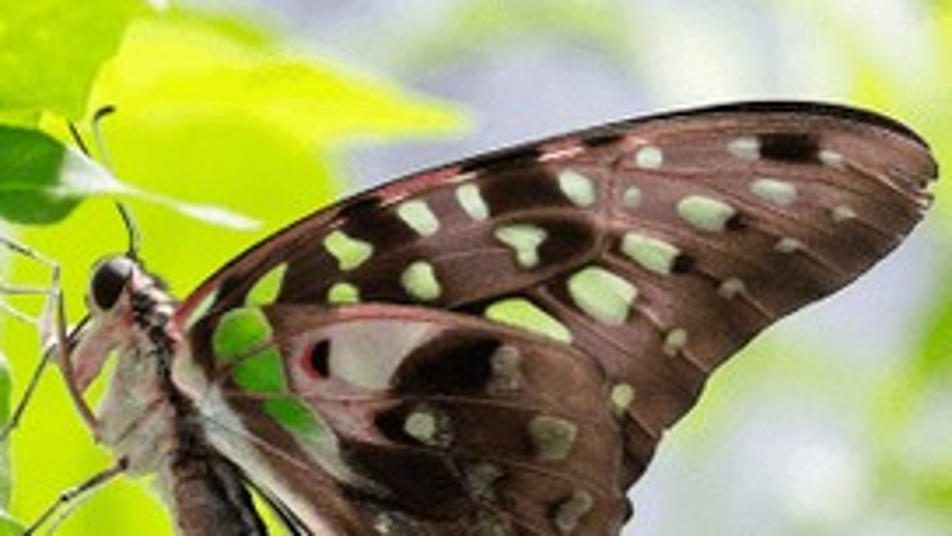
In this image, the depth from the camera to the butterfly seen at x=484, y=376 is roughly 31 cm.
